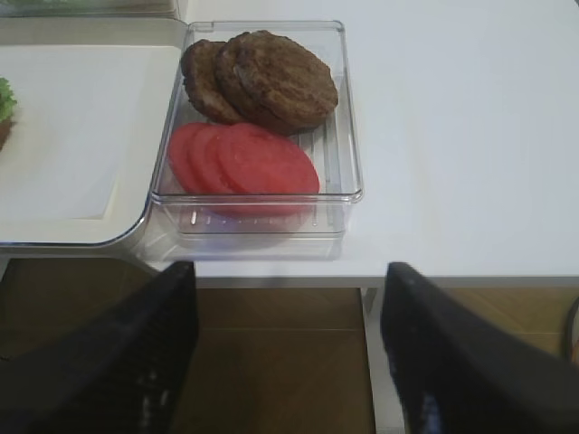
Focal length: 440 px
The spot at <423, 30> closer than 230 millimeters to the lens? No
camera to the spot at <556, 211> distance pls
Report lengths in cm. Approx. 32.9 centimeters
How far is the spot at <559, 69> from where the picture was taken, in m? Approx. 0.425 meters
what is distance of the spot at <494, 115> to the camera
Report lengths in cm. Approx. 38.7 centimeters
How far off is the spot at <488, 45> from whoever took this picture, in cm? Approx. 44.6 centimeters
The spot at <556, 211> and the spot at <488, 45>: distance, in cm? Approx. 20.2 centimeters
